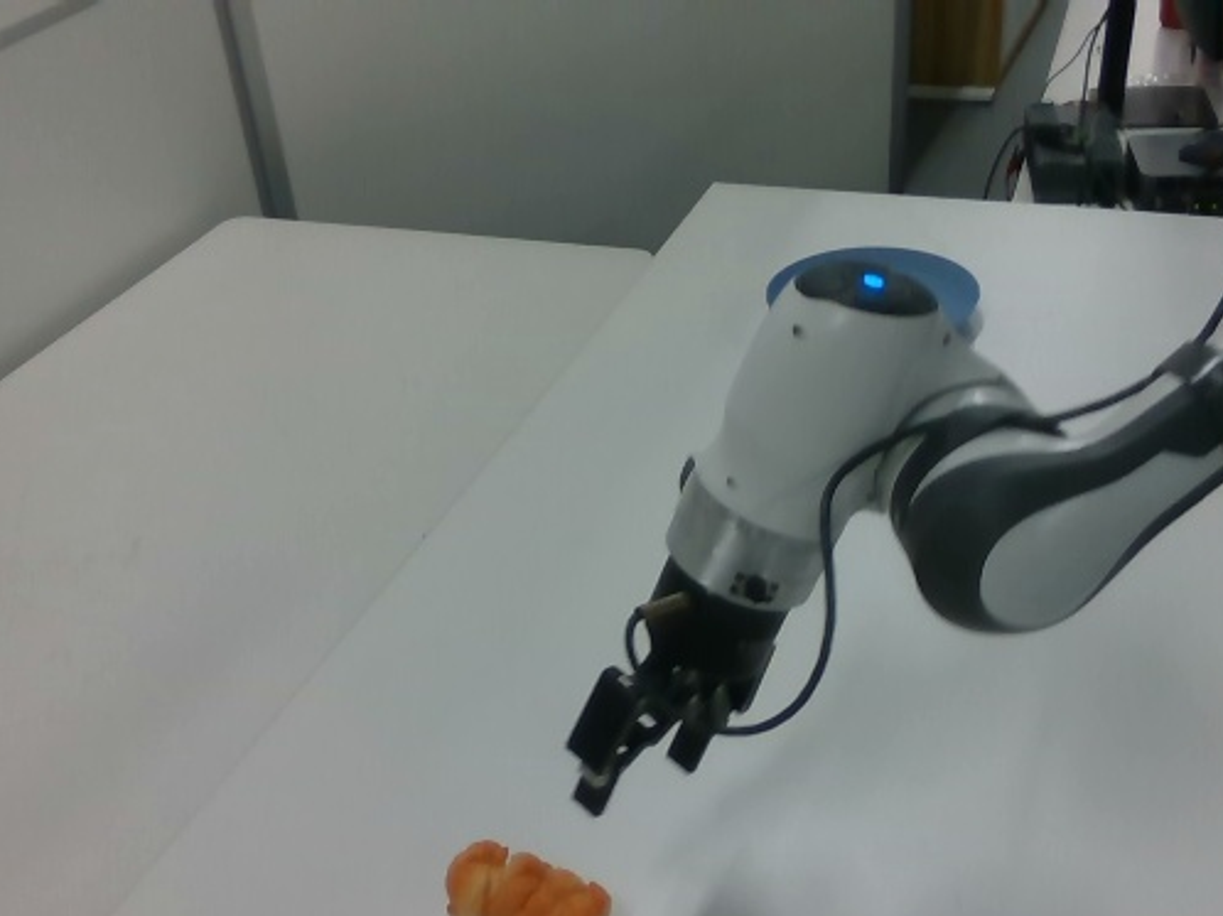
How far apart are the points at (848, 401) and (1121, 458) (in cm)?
13.0
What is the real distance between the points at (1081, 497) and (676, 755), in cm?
34.6
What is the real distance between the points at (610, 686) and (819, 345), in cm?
22.1
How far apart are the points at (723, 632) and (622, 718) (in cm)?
7.2
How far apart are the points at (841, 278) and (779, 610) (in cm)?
19.1
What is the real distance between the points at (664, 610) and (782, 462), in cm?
12.0
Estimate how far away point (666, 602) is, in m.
0.824
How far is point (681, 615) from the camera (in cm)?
81.7
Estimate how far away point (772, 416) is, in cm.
74.3
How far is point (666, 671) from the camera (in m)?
0.832
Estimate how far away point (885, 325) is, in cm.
71.6
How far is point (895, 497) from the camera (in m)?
0.765
